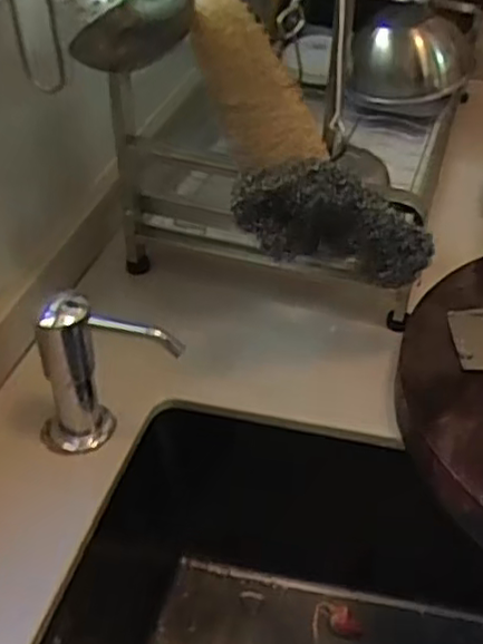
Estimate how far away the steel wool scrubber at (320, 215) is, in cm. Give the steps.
Opposite edges: (231, 191), (433, 242)
True span ≈ 14.9 cm
Span in pixels = √((433 − 231)² + (242 − 191)²) = 208 px
Focal length ≈ 730 px
Distance = focal length × true span / span in pixels = 730 × 14.9 / 208 = 52.3 cm
